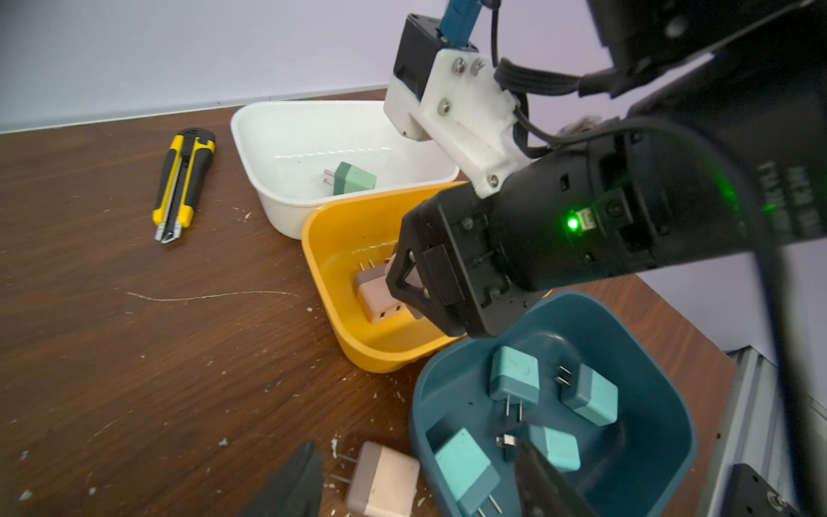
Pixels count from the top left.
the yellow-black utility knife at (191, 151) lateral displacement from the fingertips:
Left by 25.5 centimetres
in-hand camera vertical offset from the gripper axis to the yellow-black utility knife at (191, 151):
Up by 6.2 centimetres
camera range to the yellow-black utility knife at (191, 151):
33.2 centimetres
